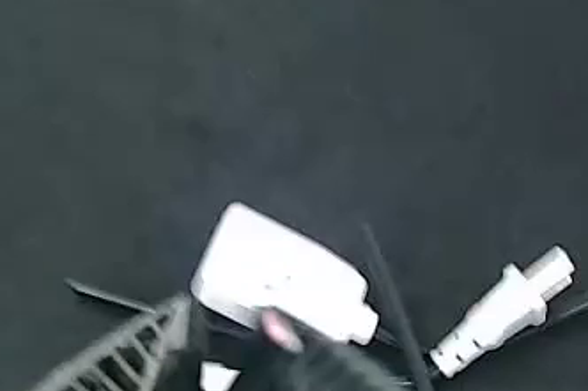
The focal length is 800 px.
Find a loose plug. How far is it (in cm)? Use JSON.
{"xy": [500, 294], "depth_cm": 25.8}
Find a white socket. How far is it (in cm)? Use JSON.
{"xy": [277, 273], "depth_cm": 25.4}
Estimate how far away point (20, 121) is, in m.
0.298
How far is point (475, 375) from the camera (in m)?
0.257
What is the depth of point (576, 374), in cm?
25.7
